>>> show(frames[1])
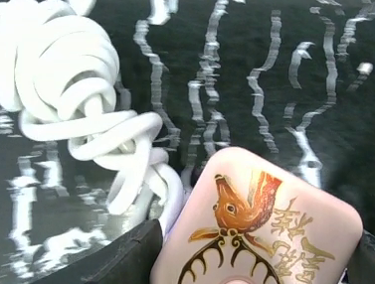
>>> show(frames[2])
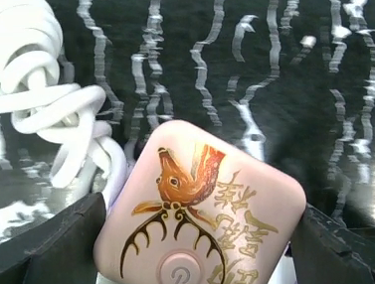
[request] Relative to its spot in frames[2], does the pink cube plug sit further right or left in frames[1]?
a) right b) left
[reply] a
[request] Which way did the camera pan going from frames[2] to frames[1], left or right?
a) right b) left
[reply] b
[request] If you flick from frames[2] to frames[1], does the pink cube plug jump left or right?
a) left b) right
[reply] b
